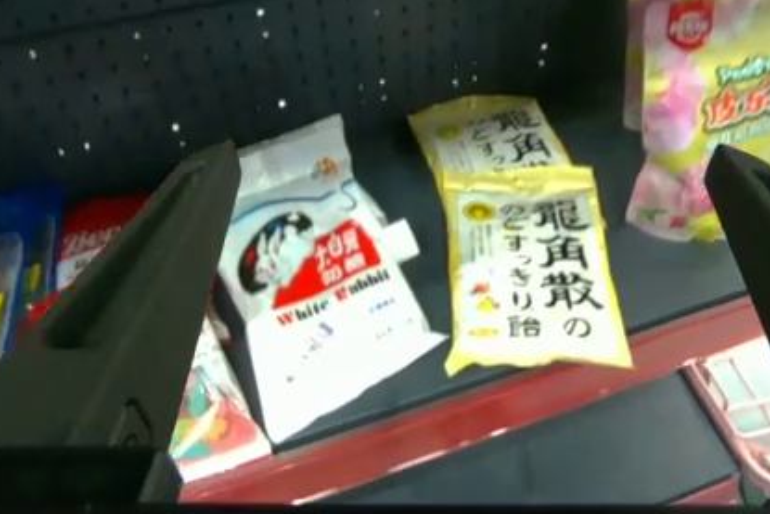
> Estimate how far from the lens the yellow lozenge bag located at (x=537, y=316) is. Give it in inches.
around 17.4 in
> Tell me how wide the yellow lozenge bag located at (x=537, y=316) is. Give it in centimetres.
around 12.1 cm
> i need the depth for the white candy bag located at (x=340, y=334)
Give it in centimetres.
around 42.8 cm
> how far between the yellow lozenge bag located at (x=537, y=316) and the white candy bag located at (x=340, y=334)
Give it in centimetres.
around 14.2 cm
